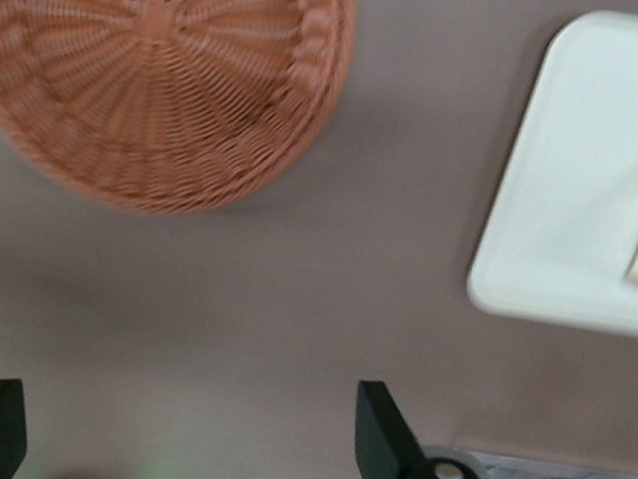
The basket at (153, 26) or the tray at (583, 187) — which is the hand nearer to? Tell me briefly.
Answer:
Should be the basket.
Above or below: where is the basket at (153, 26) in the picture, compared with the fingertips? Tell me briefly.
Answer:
In the picture, the basket at (153, 26) is above the fingertips.
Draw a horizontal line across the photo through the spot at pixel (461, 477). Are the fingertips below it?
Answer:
No.
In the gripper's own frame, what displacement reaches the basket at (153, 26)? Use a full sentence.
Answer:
Shift 5.2 cm to the left, 14.7 cm up and 31.4 cm forward.
